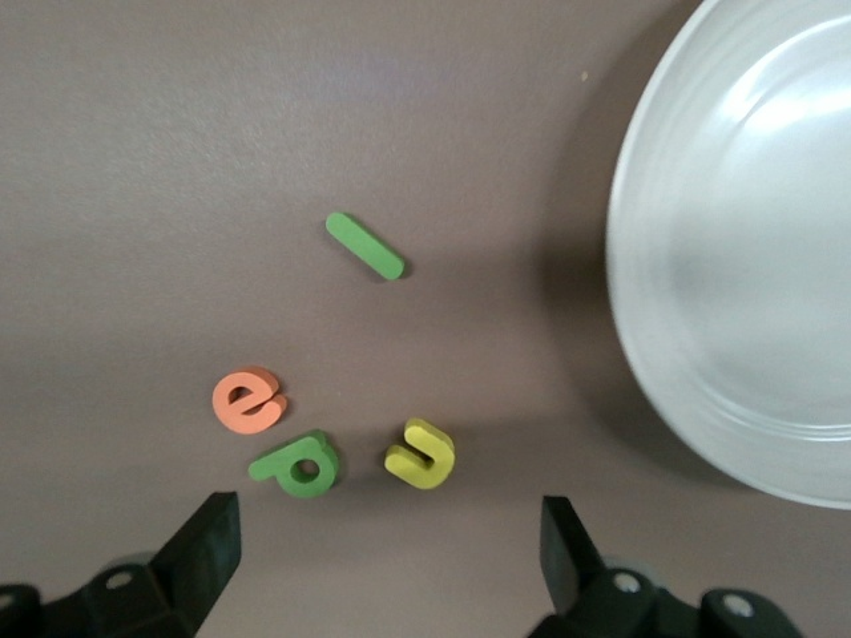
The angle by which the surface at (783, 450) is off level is 32 deg.
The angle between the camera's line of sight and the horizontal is 78 deg.
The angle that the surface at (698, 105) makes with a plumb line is 68 deg.
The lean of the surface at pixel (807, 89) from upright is 88 deg.
